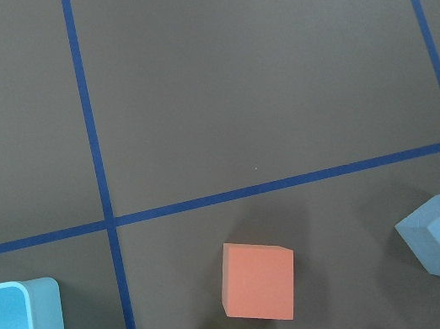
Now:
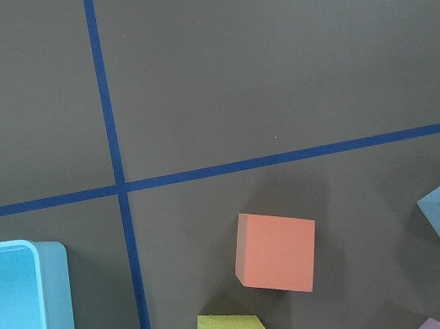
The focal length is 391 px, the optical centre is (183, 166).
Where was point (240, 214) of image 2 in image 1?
[225, 245]
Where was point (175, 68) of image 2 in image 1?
[158, 106]
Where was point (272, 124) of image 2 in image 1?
[252, 156]
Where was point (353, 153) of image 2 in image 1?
[331, 181]
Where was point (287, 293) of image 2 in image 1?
[271, 320]
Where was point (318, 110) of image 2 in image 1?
[295, 141]
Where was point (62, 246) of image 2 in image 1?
[55, 281]
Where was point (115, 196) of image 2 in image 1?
[105, 231]
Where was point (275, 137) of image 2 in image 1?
[255, 168]
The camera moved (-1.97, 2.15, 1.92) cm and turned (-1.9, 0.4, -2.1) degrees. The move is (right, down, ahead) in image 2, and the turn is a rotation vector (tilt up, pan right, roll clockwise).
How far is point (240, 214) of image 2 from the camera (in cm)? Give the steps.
Same point in image 1: (225, 245)
Lens distortion: small
With the camera's turn undone = (225, 245) rotated by (1.9, -0.4, 2.1) degrees = (219, 233)
Shift in x = 219 - 240 = -21 px
Pixels from centre = 219 - 183 = 36 px
Depth = (focal length * move right - pixels from centre * move ahead) / shift = (391 * (-1.97) - 36 * 1.92) / (-21) = (-770.27 - 69.12) / (-21) = -839.39 / (-21) = 40.0 cm
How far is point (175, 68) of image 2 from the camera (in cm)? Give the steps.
Same point in image 1: (158, 106)
Lens distortion: small
With the camera's turn undone = (158, 106) rotated by (1.9, -0.4, 2.1) degrees = (158, 92)
Shift in y = 92 - 68 = 24 px
Pixels from centre = 92 - 166 = -74 px
Depth = (focal length * move down - pixels from centre * move ahead) / shift = (391 * 2.15 - (-74) * 1.92) / 24 = (840.65 - (-142.08)) / 24 = 982.73 / 24 = 40.9 cm
